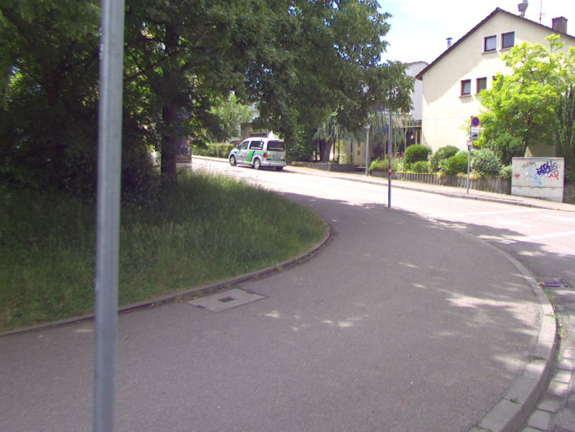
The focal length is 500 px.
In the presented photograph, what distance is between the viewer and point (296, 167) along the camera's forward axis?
30.3 meters

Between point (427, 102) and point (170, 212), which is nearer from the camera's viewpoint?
point (170, 212)

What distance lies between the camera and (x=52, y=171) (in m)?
9.05

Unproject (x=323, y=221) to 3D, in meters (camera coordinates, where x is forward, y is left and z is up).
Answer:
(10.45, -0.76, -0.10)

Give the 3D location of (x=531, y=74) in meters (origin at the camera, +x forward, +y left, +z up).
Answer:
(22.70, -11.50, 6.36)

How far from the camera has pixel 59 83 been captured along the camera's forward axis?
30.0 ft

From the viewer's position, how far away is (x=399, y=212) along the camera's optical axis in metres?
13.2

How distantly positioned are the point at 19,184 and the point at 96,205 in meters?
1.49

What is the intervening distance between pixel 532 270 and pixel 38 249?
7.39 meters

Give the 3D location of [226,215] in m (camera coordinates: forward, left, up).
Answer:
(9.73, 1.17, 0.01)

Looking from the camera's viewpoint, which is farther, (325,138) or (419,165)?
(325,138)

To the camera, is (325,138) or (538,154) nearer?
(538,154)

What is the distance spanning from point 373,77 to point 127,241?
618 centimetres

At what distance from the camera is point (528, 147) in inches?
1037

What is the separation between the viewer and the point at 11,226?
732cm

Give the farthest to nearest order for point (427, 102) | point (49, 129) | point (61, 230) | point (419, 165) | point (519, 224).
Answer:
point (427, 102)
point (419, 165)
point (519, 224)
point (49, 129)
point (61, 230)

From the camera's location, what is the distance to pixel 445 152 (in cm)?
2527

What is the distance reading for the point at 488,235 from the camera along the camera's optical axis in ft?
35.7

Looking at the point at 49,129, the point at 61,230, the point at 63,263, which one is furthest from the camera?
the point at 49,129

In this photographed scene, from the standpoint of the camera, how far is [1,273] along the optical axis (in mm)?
5926

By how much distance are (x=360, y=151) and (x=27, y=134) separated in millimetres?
29900

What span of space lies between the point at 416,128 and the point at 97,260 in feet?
97.9

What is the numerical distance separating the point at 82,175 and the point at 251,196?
377cm
